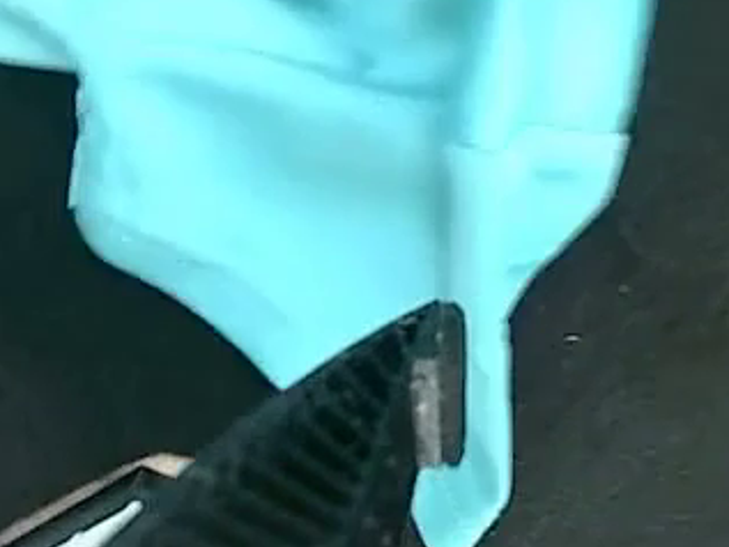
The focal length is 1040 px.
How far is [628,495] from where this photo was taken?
23.4 centimetres

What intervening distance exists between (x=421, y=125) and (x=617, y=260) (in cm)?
5.3

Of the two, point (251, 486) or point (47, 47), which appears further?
point (47, 47)

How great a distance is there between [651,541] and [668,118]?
0.101 m

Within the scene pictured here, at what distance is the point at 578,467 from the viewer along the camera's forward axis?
0.232 meters

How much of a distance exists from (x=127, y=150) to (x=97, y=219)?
2.0cm

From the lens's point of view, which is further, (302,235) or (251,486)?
(302,235)

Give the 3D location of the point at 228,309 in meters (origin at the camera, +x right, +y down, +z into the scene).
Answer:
(-0.026, 0.007, 0.208)

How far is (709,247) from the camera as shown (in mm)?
206

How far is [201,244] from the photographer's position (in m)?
0.202

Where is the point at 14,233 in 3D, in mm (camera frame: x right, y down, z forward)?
(-69, -9, 220)

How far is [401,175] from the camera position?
0.629 feet

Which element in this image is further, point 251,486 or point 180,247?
point 180,247

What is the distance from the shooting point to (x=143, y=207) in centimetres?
20.0

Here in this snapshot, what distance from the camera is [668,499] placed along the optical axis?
23.4 cm

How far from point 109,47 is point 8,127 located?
0.112 feet

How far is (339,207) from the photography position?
0.647ft

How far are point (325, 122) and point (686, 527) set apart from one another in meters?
0.126

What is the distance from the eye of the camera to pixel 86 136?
7.98 inches

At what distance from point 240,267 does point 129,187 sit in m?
0.025

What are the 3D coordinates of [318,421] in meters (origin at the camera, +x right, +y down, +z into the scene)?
(-0.005, 0.015, 0.112)
